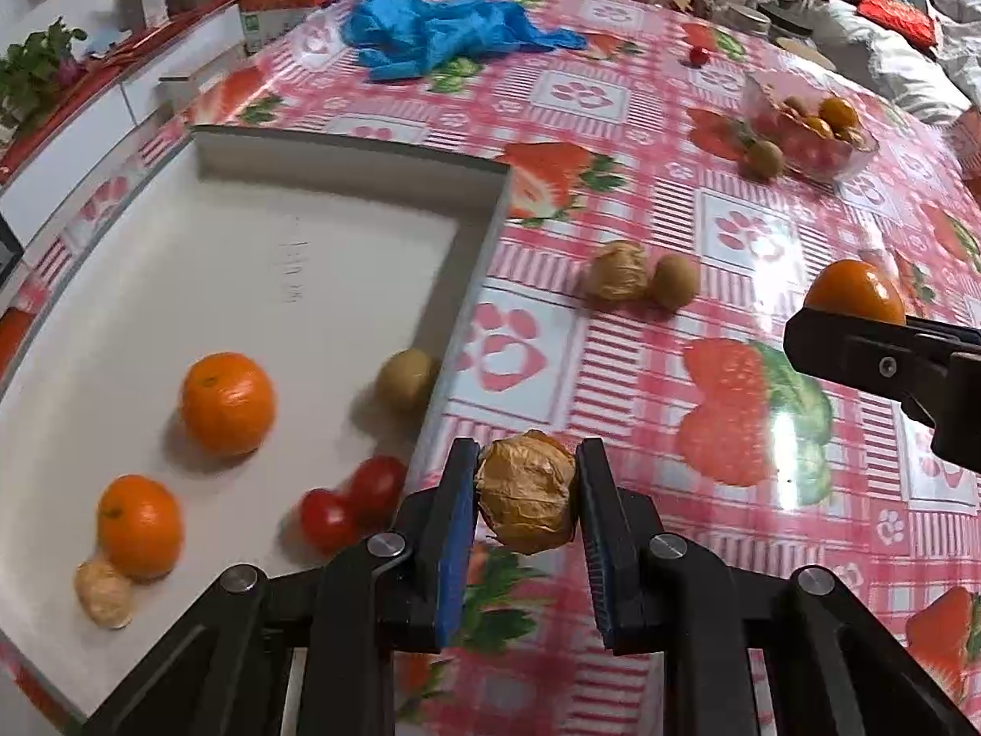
In this image, the depth of the walnut at [525, 473] is roughly 10.3 cm.
The estimated width of the walnut at [525, 473] is 2.0 cm.
distance from the white tray at [315, 256] to the walnut at [525, 473] is roughly 17.2 cm
The white tray at [315, 256] appears at a camera distance of 22.3 cm.
